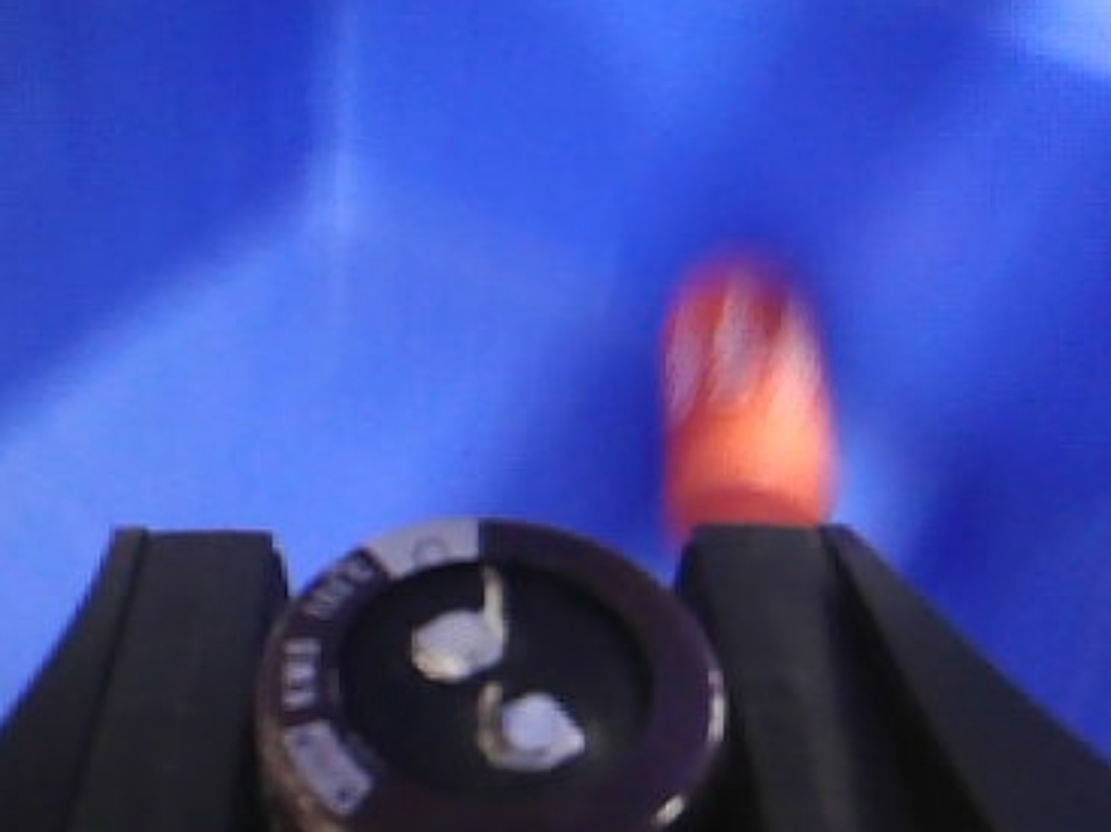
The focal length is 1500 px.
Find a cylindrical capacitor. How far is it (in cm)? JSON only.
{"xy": [494, 706], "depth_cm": 8.8}
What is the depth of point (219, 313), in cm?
44.6
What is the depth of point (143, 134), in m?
0.410
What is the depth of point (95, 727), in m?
0.086
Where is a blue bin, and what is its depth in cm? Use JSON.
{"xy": [280, 189], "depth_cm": 48.4}
